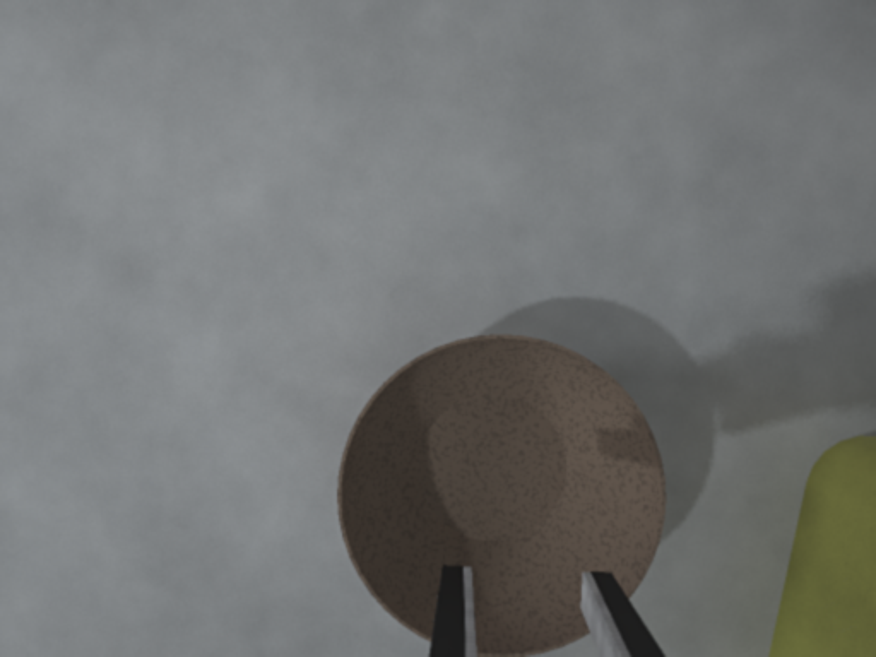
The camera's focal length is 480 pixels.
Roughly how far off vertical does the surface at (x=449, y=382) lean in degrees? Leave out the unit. 47
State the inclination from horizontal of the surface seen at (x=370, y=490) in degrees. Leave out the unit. 52
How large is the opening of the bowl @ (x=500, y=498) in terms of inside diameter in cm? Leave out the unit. 11.1
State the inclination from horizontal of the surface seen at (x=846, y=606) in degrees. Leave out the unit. 90
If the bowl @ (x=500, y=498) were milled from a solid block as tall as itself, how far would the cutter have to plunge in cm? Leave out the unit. 3.2
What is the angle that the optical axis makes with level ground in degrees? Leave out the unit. 88
